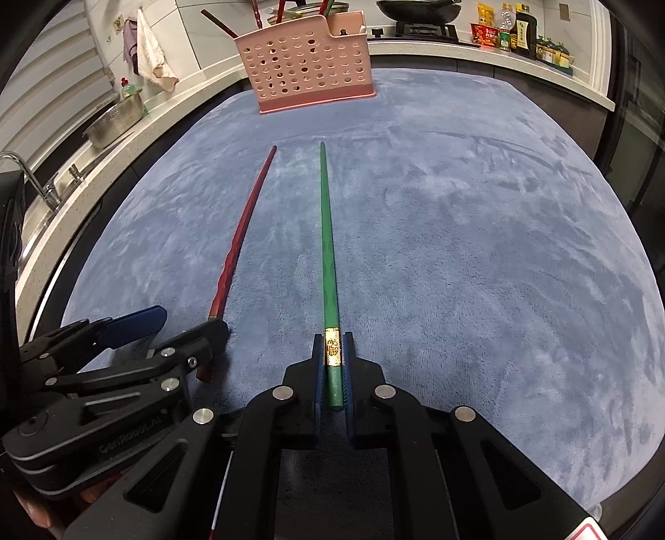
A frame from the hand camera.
<question>Of the spot at pixel 315,326 and the spot at pixel 164,219, which lies nearer to the camera?</question>
<answer>The spot at pixel 315,326</answer>
<question>So is the spot at pixel 312,362 further from the camera than 6 centimetres, would you say?</question>
<answer>Yes</answer>
<question>Depth order question: does the spot at pixel 263,400 come after the spot at pixel 169,99 going away from the camera?</question>
<answer>No</answer>
<question>What's the depth to the spot at pixel 255,101 in centimeters? Round it. Spell it out.</question>
<answer>Forty centimetres</answer>
<question>Give me the range from the camera to the spot at pixel 184,224. Answer in centimeters. Round it. Spell it out.</question>
<answer>Twenty-one centimetres</answer>
